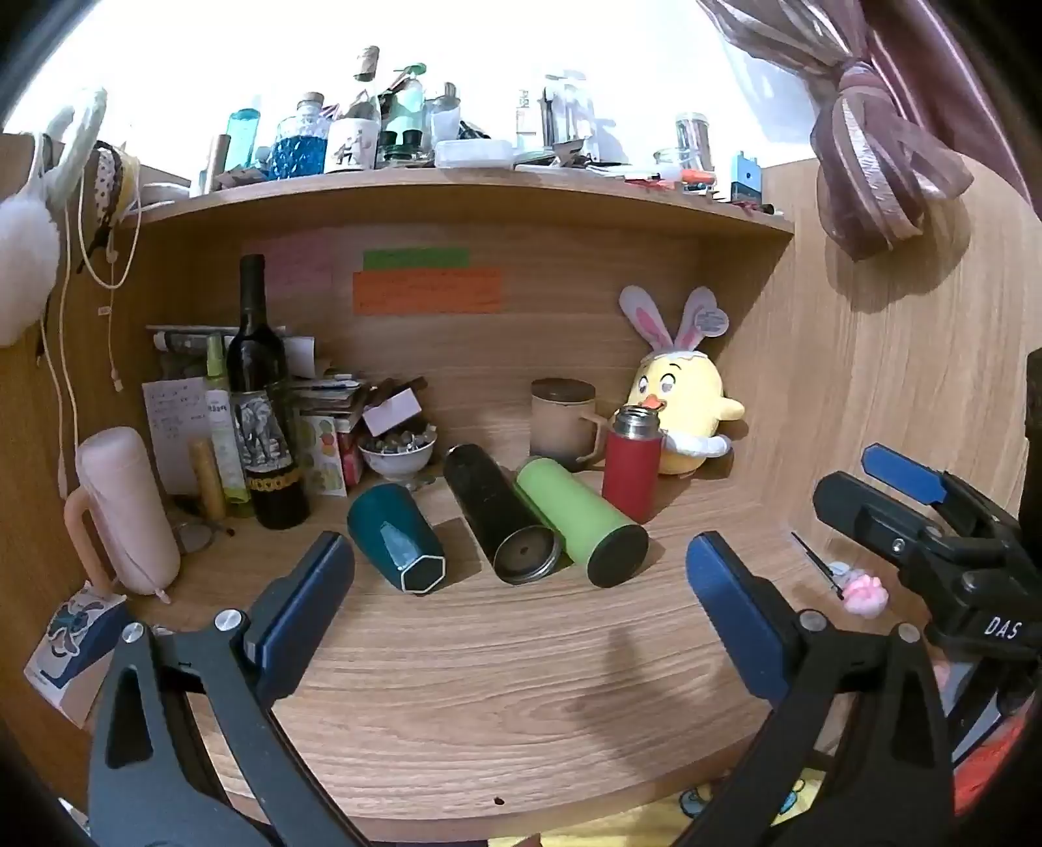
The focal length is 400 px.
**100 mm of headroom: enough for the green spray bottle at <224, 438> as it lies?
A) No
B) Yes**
A)

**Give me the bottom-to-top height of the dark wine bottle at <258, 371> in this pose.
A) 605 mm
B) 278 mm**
B)

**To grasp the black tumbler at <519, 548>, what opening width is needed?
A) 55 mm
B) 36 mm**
A)

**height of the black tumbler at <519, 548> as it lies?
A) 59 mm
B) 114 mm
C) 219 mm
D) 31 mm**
A)

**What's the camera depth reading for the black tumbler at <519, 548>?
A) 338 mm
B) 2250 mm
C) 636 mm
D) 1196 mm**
A)

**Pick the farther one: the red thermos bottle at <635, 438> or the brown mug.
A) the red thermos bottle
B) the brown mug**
B)

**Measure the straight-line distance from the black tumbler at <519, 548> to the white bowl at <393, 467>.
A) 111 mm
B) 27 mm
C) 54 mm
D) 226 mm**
D)

